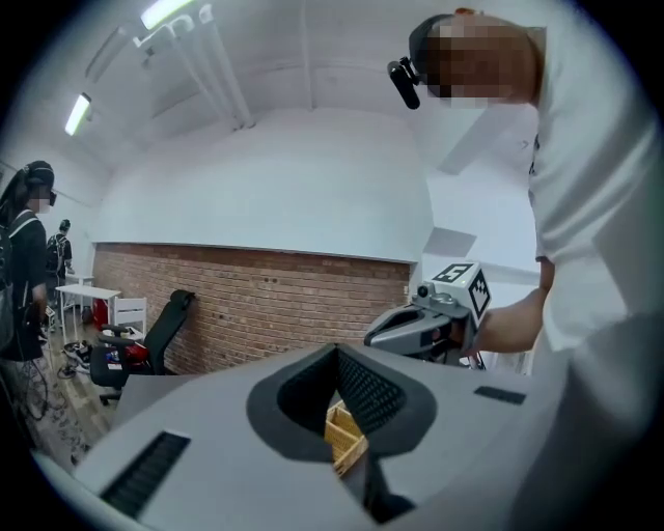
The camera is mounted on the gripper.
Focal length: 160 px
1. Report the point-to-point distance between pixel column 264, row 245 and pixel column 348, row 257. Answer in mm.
roughly 641 millimeters
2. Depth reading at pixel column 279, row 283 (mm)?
roughly 1184 millimeters
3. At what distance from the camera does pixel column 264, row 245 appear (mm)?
roughly 1085 millimeters
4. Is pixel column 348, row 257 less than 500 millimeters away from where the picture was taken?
no
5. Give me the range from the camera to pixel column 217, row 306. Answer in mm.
roughly 1140 millimeters
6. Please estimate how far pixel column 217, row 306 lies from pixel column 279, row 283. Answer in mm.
roughly 606 millimeters
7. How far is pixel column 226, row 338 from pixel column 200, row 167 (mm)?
roughly 1721 millimeters
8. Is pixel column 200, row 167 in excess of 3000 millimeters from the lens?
no
